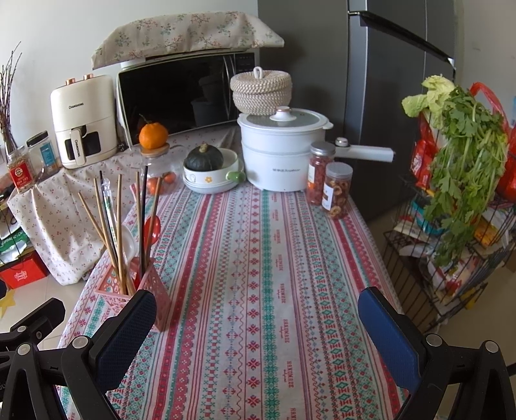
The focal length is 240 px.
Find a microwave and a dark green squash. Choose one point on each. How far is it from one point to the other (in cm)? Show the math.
Microwave: at (183, 92), depth ≈ 66.2 cm
Dark green squash: at (205, 158), depth ≈ 60.6 cm
Offset across the image ≈ 26.3 cm
Depth offset = 66.2 − 60.6 = 5.6 cm
Straight-line distance = √(offset across the image² + depth offset²) = √(26.3² + 5.6²) = 26.9 cm
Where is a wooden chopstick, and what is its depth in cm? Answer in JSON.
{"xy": [151, 228], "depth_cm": 30.5}
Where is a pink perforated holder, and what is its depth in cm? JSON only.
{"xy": [151, 282], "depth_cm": 31.5}
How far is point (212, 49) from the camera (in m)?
0.620
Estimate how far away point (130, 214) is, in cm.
57.5
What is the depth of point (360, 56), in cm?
54.2
